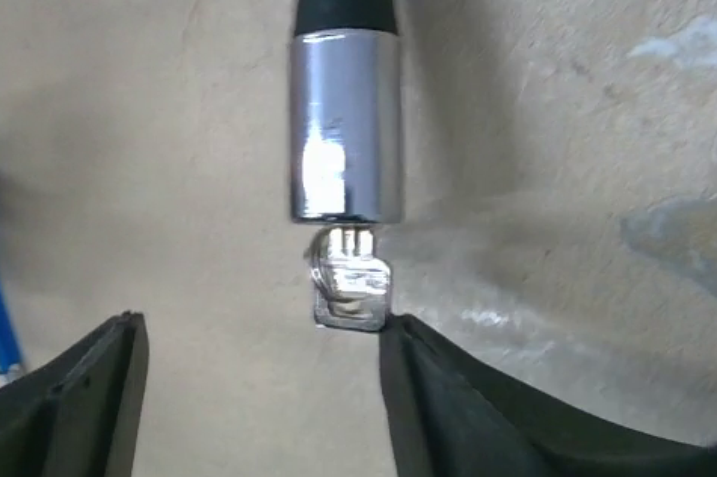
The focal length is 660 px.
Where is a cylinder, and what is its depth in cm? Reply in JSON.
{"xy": [343, 80], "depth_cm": 13.3}
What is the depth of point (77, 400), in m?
0.091
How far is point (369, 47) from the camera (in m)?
0.133
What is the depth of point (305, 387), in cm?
20.9
